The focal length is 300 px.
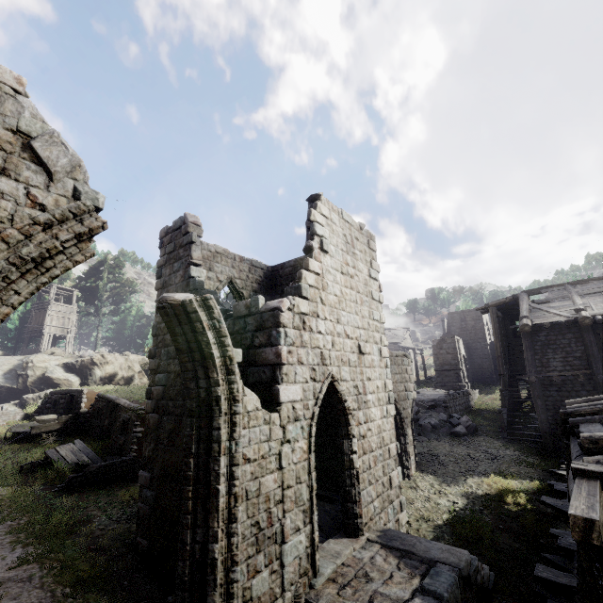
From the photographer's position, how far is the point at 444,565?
6625 mm

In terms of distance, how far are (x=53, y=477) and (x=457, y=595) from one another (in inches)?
605

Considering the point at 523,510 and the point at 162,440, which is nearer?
the point at 162,440

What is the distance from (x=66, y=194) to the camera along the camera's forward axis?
4020mm

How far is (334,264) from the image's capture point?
9.42 m

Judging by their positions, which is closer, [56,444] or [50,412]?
[56,444]

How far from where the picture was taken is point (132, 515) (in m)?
10.8

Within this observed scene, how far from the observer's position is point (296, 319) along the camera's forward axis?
7371mm

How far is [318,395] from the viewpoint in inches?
294

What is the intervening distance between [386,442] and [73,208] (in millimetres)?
10206

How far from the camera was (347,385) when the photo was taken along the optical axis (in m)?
8.66

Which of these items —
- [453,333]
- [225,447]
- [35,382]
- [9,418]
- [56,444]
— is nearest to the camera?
[225,447]

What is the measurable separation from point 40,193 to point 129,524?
447 inches

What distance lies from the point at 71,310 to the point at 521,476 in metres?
47.2

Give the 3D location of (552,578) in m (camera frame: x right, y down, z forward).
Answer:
(4.99, 5.49, 5.99)

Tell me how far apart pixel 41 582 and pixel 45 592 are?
0.42 m

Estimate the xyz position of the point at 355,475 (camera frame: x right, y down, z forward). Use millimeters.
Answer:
(1459, 4680, 8117)

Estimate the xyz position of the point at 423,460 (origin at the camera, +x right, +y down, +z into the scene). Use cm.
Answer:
(618, 805, 1528)

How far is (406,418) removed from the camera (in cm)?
1451

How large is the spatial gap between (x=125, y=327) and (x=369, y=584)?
55100mm

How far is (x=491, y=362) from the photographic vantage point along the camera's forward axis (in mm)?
37969

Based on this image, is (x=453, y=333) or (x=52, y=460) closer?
(x=52, y=460)

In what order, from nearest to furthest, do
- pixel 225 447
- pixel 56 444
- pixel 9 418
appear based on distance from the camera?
pixel 225 447 → pixel 56 444 → pixel 9 418
